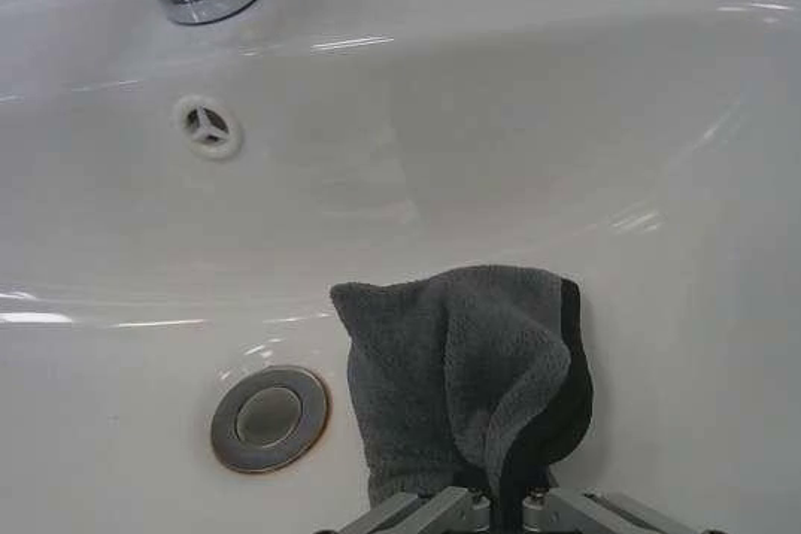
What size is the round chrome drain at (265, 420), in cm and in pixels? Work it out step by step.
Actual size ≈ 5.9 cm
Edges: (211, 444), (325, 395)
Size in pixels = √((325 − 211)² + (444 − 395)²) = 124 px
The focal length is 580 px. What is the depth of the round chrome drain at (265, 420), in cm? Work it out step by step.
Distance = focal length × actual size / size in pixels = 580 × 5.9 / 124 = 27.6 cm
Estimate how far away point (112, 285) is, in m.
0.29
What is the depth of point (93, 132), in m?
0.25
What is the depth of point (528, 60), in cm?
22.1
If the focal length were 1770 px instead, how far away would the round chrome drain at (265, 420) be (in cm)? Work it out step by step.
Distance = focal length × actual size / size in pixels = 1770 × 5.9 / 124 = 84.2 cm
